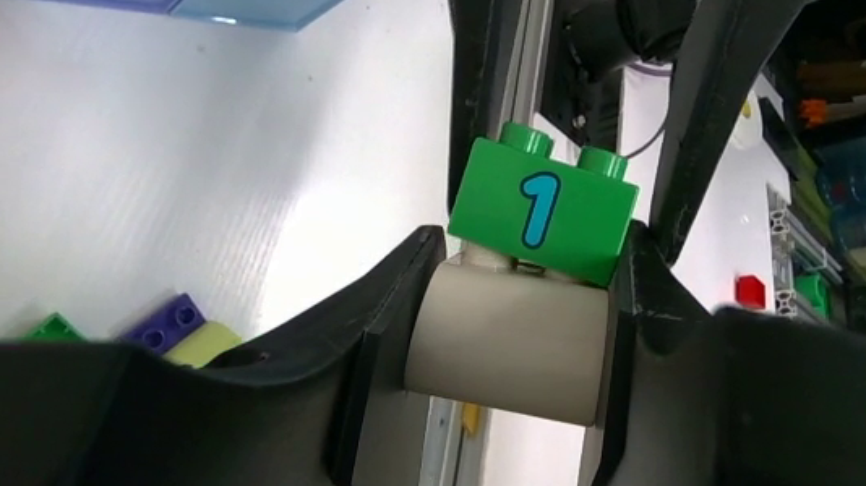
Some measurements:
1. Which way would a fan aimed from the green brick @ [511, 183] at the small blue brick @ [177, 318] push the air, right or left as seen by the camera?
left
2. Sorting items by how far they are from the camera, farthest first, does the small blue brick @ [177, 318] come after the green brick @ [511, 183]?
no
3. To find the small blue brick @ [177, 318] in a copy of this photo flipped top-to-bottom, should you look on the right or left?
left
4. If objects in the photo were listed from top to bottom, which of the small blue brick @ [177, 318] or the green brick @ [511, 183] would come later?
the small blue brick
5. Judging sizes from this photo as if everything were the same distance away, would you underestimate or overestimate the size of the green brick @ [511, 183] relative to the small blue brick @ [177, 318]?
overestimate
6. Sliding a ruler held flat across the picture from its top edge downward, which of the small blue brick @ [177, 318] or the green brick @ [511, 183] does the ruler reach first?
the green brick
